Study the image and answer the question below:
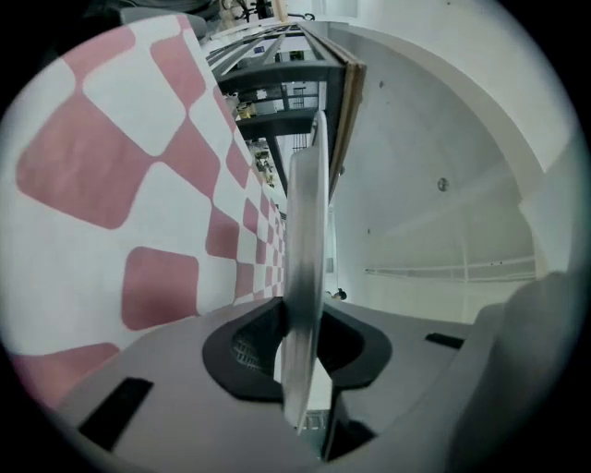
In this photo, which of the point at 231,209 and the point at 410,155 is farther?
the point at 410,155

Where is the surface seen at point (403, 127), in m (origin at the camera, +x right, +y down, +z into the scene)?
(2.904, -2.787, 2.594)

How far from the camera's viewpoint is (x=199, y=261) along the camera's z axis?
0.470 feet

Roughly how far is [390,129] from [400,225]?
9.705ft

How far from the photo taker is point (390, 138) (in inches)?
128.57

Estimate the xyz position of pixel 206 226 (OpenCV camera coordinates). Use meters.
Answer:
(-0.109, -0.007, 0.158)

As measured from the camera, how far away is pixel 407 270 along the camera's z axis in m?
2.873

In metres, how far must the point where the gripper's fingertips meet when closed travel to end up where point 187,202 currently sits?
0.148

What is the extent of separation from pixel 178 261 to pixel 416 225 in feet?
13.398

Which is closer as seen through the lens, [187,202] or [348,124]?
[187,202]

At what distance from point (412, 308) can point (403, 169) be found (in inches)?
141.86

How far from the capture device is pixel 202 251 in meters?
0.151

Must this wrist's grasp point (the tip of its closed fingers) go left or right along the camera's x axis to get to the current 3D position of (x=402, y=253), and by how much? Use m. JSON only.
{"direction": "right", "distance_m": 3.040}

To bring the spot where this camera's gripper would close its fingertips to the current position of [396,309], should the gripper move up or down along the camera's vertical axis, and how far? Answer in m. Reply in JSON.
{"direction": "down", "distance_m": 2.139}

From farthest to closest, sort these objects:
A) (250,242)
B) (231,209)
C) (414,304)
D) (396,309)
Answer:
(396,309), (414,304), (250,242), (231,209)

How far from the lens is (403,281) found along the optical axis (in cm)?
305.1

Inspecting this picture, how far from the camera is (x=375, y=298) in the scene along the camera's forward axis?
178.08 inches

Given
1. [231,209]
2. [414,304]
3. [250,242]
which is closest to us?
[231,209]

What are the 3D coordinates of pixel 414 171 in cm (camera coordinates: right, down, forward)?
(295.9, -150.9, 262.5)

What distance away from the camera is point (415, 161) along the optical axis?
8.253 ft

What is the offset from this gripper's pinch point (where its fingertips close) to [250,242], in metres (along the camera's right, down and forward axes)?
(-0.104, -0.031, 0.192)

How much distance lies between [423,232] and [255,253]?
376.9cm

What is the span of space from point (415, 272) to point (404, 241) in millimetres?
974

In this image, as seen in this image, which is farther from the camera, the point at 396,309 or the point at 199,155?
the point at 396,309

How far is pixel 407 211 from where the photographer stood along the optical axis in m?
3.053

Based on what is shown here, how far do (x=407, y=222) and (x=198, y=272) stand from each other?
4313 mm

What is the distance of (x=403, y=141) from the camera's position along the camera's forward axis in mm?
2765
